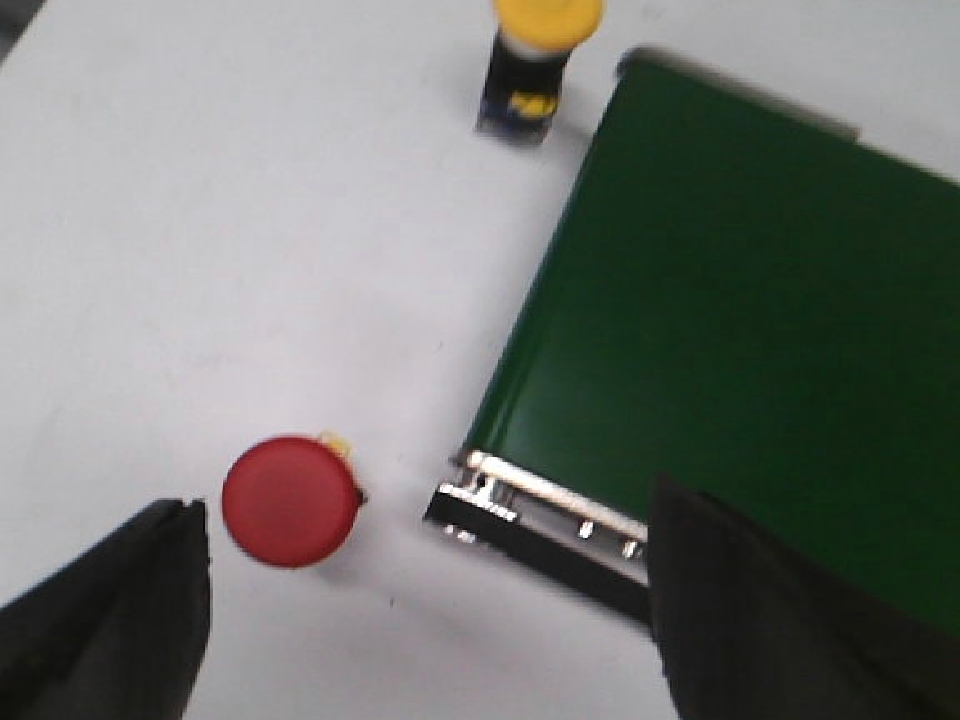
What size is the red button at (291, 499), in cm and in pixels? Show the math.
Actual size ≈ 3.6 cm
Edges: (243, 548), (336, 455)
Apparent size = √((336 - 243)² + (548 - 455)²) = 132 px
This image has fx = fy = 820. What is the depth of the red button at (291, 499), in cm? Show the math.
Distance from the camera = focal length × actual size / apparent size = 820 × 3.6 / 132 = 22.4 cm
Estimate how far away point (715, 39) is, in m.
0.363
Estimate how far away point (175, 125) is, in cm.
33.6
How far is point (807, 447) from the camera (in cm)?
25.2
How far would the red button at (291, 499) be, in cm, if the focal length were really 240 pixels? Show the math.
Distance from the camera = focal length × actual size / apparent size = 240 × 3.6 / 132 = 6.5 cm
